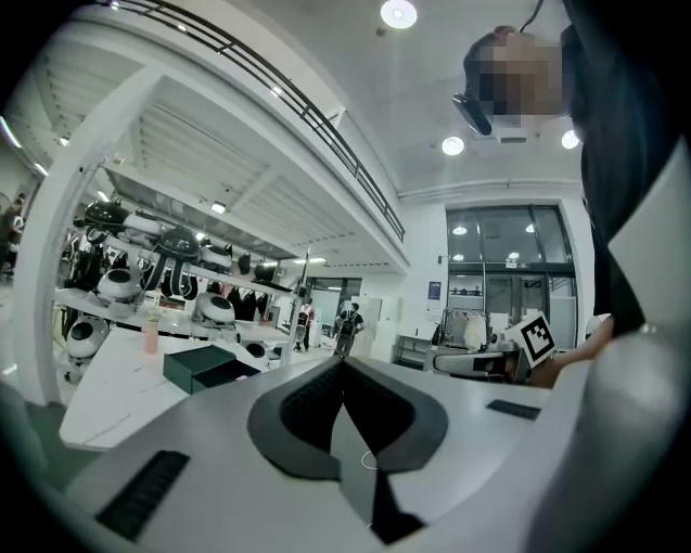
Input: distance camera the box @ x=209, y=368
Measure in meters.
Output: 0.387 m
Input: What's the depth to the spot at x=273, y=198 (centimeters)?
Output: 239.6 cm
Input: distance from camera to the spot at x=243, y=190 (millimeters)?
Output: 2177 mm
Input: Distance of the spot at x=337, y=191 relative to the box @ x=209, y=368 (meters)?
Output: 2.051 m
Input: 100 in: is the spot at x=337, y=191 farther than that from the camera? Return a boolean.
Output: false
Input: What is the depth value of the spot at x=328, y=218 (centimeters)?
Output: 280.0 cm
